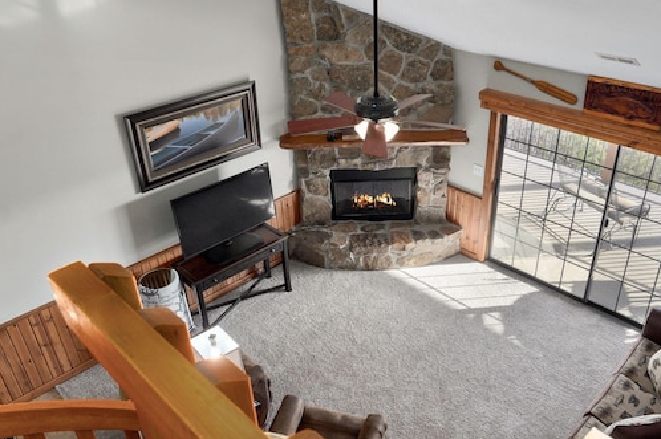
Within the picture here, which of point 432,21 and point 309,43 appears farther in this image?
point 309,43

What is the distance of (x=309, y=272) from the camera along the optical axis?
251 inches

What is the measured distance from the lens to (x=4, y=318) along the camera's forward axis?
4.58 meters

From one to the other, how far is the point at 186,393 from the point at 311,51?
17.9ft

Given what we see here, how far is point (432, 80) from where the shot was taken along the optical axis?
575cm

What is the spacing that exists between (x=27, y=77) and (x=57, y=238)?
130 cm

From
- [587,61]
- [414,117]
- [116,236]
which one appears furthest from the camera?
[414,117]

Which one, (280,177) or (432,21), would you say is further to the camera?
(280,177)

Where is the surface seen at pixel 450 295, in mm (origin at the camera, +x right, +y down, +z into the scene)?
(1307, 821, 5906)

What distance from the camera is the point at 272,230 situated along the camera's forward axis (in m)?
5.92

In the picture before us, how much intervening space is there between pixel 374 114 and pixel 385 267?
130 inches

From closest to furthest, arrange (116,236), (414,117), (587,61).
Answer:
(587,61) → (116,236) → (414,117)

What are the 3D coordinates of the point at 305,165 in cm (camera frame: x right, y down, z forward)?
(-27, -61, 623)

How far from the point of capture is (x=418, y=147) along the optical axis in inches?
241

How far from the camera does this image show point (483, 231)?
246 inches

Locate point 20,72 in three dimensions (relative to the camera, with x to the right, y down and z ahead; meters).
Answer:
(-2.19, -1.05, 4.05)

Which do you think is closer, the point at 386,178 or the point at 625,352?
the point at 625,352

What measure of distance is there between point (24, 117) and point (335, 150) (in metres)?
3.01

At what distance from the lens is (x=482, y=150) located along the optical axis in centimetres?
589

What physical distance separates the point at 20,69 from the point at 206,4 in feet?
5.34

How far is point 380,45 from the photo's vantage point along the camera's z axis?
5630mm

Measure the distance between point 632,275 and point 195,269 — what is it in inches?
202

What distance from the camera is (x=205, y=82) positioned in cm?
513
